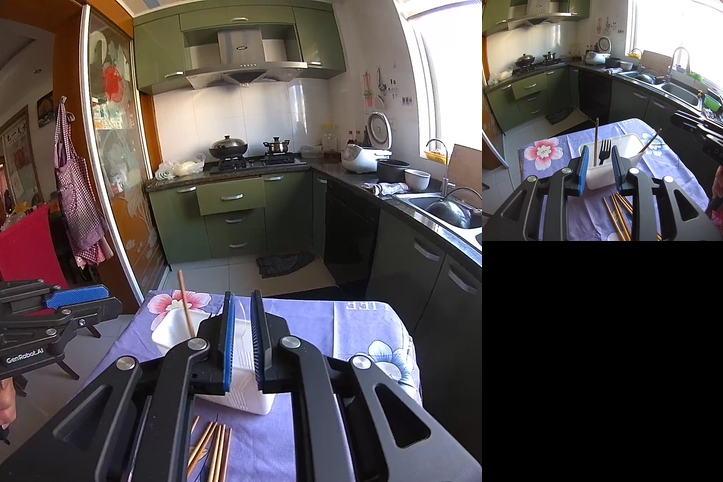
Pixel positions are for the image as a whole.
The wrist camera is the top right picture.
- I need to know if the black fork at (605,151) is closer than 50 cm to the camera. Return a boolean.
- true
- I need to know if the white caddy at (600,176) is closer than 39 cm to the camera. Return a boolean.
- true
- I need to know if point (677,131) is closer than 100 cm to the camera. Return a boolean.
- true
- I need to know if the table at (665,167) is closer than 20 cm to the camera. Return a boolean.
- false
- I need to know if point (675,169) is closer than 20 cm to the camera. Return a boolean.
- false
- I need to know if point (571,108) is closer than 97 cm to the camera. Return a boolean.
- false
